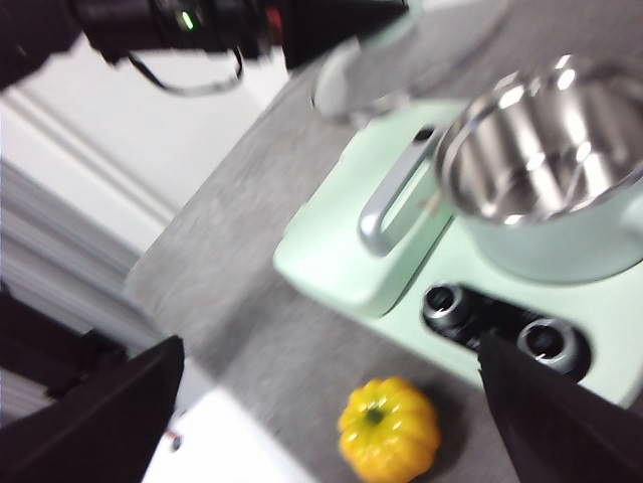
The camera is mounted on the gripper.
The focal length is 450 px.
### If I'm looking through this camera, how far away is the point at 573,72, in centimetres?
33.2 cm

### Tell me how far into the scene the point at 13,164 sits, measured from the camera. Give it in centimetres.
130.1 cm

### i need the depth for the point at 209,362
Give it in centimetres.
59.4 cm

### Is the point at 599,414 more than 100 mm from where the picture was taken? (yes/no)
no

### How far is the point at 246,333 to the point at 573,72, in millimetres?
453 mm

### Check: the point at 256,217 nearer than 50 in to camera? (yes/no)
yes

